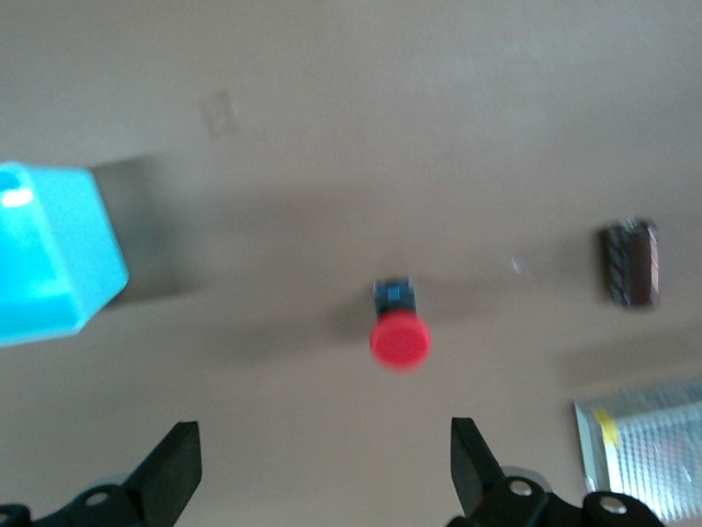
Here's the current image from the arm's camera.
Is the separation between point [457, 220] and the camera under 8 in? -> Nope.
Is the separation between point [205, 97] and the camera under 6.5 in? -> Nope.
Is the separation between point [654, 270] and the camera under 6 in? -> Nope.
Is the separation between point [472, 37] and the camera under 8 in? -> Nope.
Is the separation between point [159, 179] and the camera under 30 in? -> Yep.
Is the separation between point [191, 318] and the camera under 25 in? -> Yep.
